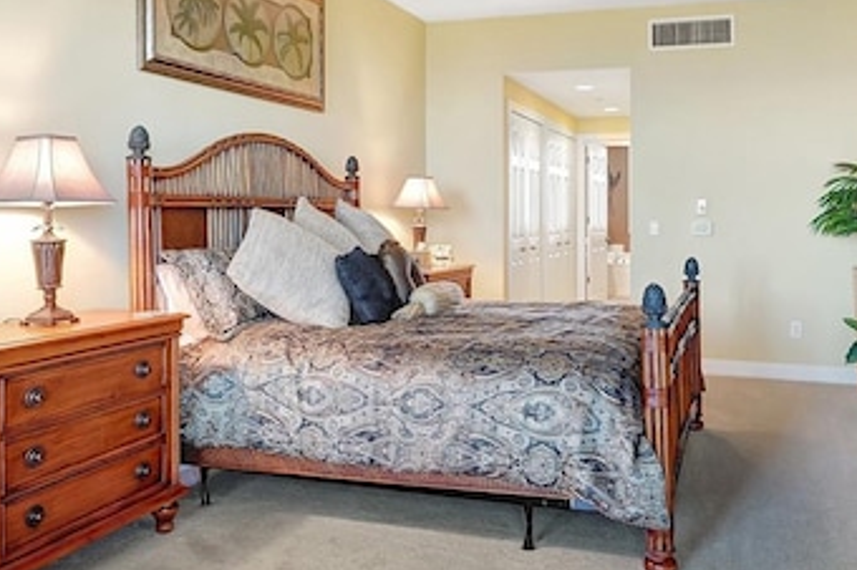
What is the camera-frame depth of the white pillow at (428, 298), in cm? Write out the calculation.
Edges: (393, 315), (465, 300)
Physical span across the line of sight ~ 37.4 cm
Apparent span = sqrt((465 - 393)**2 + (315 - 300)**2) = 74 px
Focal length ~ 820 px
Distance from the camera = focal length * physical span / apparent span = 820 * 37.4 / 74 = 414.4 cm
